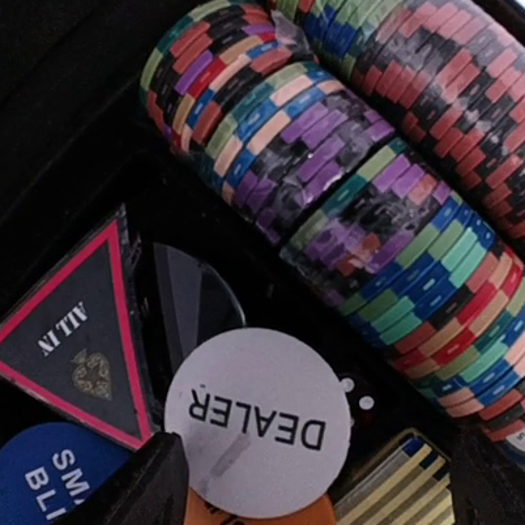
Q1. To move the black case at pixel (x=68, y=148) away from the middle of the image, do I slide it right or left?
A1. left

Q2. Suppose a camera move to centre the black case at pixel (x=68, y=148) is too large. Which side of centre will the black case at pixel (x=68, y=148) end up on, right or left?
A2. right

